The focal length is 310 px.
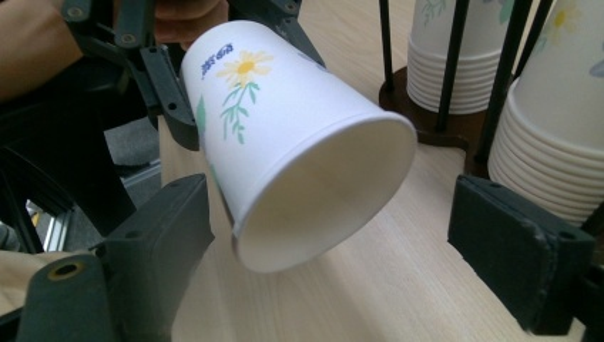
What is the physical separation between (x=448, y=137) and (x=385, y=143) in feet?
0.486

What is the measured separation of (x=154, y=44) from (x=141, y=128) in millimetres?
1412

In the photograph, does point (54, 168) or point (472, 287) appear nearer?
point (472, 287)

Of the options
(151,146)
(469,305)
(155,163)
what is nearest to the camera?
(469,305)

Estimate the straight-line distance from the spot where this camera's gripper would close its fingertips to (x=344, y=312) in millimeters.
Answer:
89

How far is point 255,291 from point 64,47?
293 millimetres

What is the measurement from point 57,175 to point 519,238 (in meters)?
0.479

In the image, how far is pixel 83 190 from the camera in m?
0.412

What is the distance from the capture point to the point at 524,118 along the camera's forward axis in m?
0.144

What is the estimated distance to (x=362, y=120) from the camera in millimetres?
76

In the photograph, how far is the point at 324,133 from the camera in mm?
74

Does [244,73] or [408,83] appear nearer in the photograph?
[244,73]

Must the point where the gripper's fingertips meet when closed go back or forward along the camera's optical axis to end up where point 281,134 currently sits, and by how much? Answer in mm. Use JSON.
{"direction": "back", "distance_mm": 34}

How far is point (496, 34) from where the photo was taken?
18.7 cm

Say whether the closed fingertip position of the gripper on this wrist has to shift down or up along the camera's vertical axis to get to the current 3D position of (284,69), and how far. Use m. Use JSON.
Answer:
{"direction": "up", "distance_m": 0.038}

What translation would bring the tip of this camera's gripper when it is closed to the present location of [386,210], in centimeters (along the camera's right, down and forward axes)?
(4.7, 1.9, 8.9)

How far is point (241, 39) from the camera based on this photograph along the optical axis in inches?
4.37

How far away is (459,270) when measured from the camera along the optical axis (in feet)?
0.546

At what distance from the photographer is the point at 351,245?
190 mm

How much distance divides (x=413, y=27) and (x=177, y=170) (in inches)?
8.75

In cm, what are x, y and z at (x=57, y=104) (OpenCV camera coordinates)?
(-25.7, -6.9, 32.3)

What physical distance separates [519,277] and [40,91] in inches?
17.09

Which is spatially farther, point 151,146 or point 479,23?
point 151,146

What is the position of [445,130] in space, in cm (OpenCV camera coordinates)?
(10.3, -2.9, 22.1)

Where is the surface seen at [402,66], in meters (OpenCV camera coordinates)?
(0.100, -0.104, 0.307)

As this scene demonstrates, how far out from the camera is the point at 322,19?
1.380ft

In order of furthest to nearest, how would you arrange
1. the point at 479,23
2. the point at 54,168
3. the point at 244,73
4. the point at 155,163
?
the point at 155,163 → the point at 54,168 → the point at 479,23 → the point at 244,73
